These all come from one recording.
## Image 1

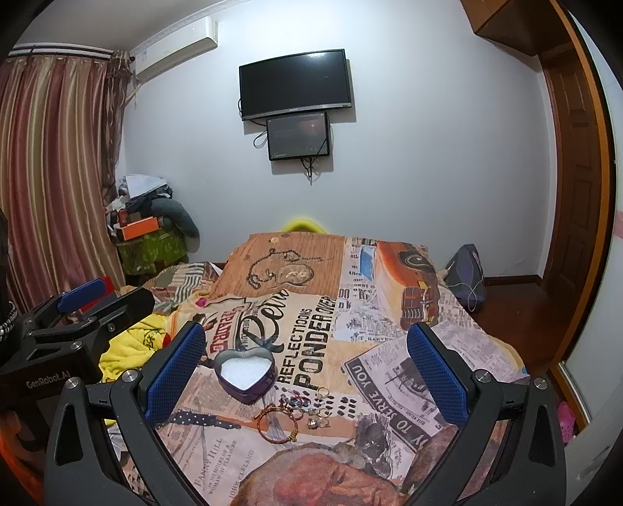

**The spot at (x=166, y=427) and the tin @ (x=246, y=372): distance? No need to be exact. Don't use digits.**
Seventeen centimetres.

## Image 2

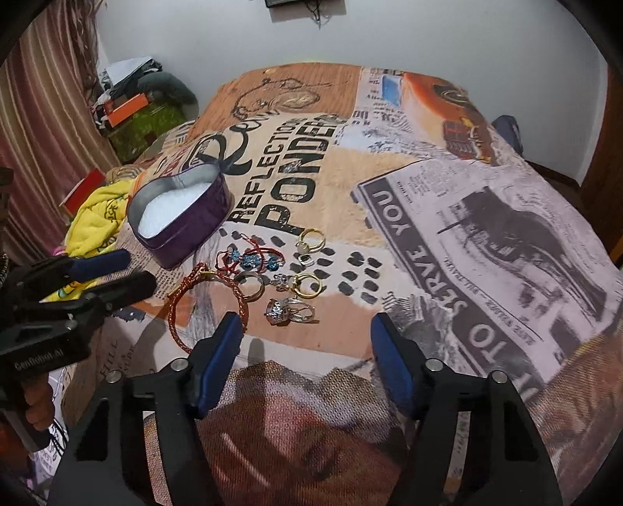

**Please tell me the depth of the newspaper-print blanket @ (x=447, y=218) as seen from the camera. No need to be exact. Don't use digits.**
Eighteen centimetres.

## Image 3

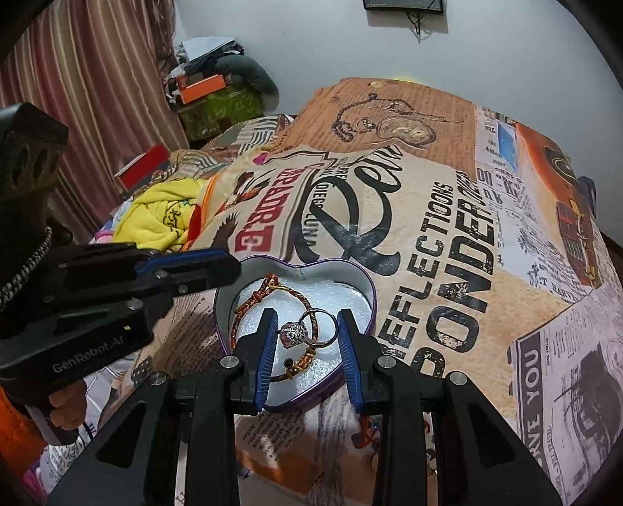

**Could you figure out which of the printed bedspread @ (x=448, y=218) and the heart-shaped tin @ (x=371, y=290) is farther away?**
The printed bedspread.

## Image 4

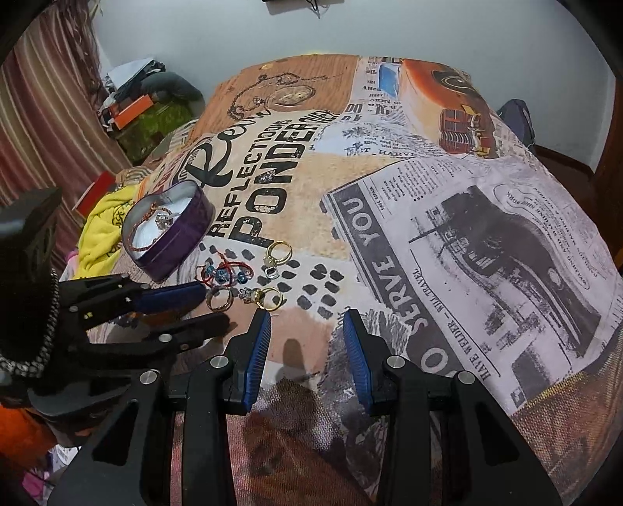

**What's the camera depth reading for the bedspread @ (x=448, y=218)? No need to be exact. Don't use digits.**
Seventeen centimetres.

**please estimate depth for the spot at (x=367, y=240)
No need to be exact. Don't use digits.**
Eighteen centimetres.

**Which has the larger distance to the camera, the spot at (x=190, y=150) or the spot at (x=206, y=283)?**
The spot at (x=190, y=150).

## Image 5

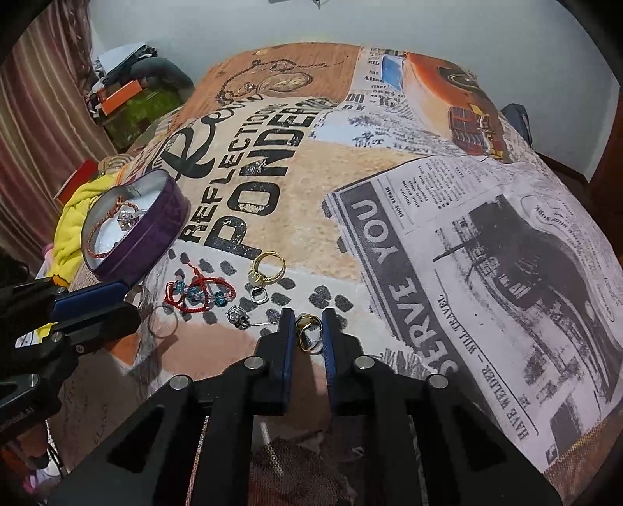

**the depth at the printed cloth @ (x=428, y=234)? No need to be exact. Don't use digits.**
Fourteen centimetres.

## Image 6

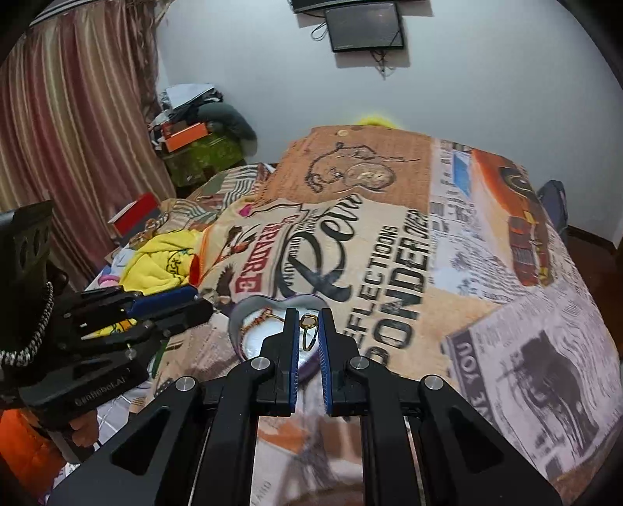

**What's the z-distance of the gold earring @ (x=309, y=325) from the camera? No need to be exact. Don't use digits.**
Fourteen centimetres.

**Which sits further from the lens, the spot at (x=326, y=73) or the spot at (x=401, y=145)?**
The spot at (x=326, y=73).

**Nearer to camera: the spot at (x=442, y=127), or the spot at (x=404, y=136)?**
The spot at (x=404, y=136).

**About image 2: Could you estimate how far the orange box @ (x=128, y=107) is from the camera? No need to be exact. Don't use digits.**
Ninety-seven centimetres.

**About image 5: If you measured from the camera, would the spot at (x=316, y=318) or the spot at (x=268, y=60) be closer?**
The spot at (x=316, y=318).

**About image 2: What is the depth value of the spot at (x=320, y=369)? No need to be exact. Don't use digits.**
Twelve centimetres.

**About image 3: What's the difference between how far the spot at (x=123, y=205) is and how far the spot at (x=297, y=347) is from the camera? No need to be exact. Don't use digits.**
Fifty-four centimetres.

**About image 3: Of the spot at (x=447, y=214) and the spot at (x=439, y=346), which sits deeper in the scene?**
The spot at (x=447, y=214).

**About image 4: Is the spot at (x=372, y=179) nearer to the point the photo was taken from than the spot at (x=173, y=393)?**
Nope.

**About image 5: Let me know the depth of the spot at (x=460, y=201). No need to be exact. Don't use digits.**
Fourteen centimetres.

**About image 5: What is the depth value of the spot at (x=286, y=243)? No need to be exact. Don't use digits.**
Fifteen centimetres.

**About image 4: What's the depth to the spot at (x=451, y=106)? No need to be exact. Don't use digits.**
Thirty-six centimetres.

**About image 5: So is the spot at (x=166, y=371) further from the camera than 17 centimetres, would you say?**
Nope.

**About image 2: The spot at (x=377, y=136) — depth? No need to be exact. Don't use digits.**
Twenty-four centimetres.

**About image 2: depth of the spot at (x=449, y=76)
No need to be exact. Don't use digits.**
Eighty-six centimetres.

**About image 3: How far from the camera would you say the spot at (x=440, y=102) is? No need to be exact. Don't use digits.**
Forty-five centimetres.

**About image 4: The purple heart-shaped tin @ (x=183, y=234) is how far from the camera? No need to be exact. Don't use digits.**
Twenty centimetres.

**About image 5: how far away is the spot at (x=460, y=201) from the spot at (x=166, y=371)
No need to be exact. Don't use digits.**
Twenty-two centimetres.

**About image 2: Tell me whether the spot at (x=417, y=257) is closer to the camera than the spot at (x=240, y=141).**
Yep.

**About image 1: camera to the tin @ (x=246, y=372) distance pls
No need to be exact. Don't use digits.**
Thirty-five centimetres.

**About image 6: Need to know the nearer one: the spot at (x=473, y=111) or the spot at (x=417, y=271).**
The spot at (x=417, y=271).

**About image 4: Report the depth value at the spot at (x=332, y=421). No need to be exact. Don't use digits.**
Twelve centimetres.

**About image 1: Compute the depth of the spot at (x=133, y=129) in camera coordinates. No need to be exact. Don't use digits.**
One hundred sixty-one centimetres.

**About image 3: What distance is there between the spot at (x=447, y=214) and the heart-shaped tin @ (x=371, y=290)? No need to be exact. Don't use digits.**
Twelve centimetres.

